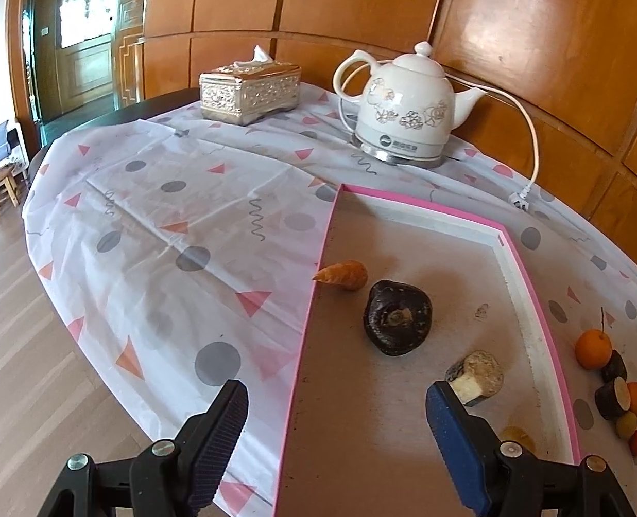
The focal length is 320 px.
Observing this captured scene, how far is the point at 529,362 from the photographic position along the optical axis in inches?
8.19

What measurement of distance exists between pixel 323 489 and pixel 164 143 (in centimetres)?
49.6

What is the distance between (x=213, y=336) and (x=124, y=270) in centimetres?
11.1

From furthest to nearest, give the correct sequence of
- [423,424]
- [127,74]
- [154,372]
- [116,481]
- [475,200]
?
[127,74] > [475,200] > [154,372] > [423,424] > [116,481]

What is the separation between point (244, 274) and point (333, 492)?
6.71 inches

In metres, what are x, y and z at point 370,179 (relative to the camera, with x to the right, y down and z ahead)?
(0.063, -0.099, 0.383)

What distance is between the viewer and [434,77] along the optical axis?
387 mm

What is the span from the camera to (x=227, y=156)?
40.7 centimetres

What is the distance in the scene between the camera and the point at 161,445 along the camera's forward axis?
0.222 feet

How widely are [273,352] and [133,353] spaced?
0.360 feet

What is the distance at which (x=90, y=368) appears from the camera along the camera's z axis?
66.5cm

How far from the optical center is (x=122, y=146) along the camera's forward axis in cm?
43.4

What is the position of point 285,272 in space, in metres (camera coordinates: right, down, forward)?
(-0.026, 0.011, 0.254)

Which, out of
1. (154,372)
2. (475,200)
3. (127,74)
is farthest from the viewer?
(127,74)

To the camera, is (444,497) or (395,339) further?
(395,339)

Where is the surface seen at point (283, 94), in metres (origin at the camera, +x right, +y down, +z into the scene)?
(-0.069, -0.318, 0.553)

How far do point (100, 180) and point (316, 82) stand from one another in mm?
508

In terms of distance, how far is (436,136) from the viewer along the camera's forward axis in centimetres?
42.7

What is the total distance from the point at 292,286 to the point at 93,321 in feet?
0.572

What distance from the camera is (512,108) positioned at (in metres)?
0.430

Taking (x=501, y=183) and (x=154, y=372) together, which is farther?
(x=501, y=183)

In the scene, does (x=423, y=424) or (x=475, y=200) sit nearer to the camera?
(x=423, y=424)

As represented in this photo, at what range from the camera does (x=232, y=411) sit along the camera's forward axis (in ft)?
0.303
